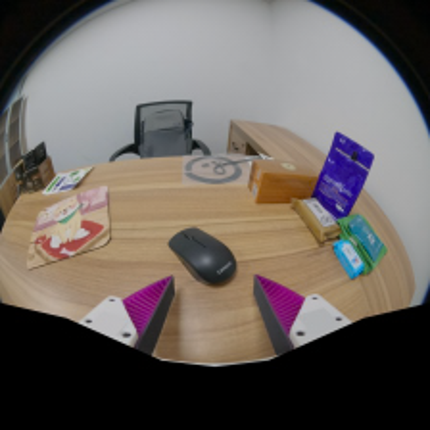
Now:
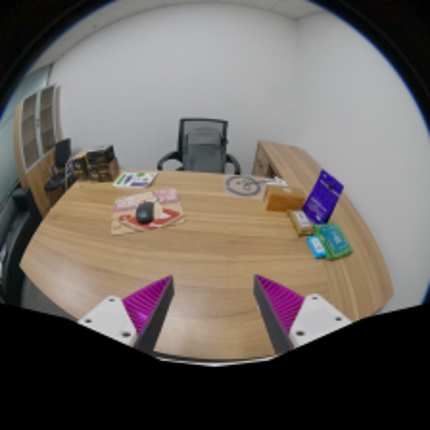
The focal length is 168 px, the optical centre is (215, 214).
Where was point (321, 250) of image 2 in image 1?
[358, 263]
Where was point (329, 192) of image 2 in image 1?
[352, 166]
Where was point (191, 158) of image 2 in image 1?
[148, 147]
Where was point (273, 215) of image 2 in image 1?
[270, 212]
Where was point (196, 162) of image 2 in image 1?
[155, 151]
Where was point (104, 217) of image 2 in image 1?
[25, 241]
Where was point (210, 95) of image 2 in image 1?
[172, 77]
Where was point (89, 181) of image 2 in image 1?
[27, 192]
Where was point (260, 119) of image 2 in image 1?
[231, 100]
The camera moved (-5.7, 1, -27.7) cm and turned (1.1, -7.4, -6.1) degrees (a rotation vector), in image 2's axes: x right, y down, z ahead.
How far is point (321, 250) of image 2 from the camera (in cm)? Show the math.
Same point in image 1: (358, 263)
Lens distortion: too large to triangulate
Depth: about 45.6 cm
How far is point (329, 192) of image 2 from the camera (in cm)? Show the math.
Same point in image 1: (352, 166)
Lens distortion: too large to triangulate
Depth: about 51.1 cm
